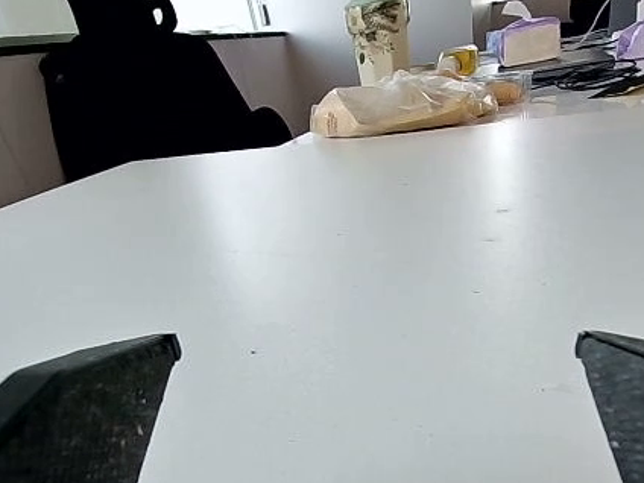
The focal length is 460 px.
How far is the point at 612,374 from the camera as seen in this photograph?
0.077m

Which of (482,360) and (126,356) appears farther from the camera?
(482,360)

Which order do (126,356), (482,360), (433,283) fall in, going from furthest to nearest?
(433,283), (482,360), (126,356)

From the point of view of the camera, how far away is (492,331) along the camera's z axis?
0.172m

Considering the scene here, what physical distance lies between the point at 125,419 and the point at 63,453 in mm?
16

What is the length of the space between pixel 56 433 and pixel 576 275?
0.199 metres

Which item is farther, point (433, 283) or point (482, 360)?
point (433, 283)

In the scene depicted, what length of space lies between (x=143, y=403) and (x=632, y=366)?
0.290 ft

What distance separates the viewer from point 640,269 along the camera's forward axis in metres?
0.189

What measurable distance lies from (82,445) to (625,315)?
0.587 feet

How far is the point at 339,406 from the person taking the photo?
0.494ft

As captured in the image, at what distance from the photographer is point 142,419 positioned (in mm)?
86

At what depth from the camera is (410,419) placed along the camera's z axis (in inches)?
5.40

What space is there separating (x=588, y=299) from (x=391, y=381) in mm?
90

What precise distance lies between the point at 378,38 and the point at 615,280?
0.612m

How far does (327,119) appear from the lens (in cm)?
64.0

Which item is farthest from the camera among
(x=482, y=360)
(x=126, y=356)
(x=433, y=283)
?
(x=433, y=283)

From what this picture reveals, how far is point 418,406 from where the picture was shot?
142mm

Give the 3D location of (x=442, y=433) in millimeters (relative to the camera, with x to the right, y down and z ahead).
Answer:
(36, 57, 129)

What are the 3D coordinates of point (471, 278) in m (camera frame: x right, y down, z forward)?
(0.071, 0.017, 0.214)

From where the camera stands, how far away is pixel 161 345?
0.097 meters

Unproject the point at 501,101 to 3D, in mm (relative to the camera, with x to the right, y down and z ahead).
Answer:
(268, -206, 705)
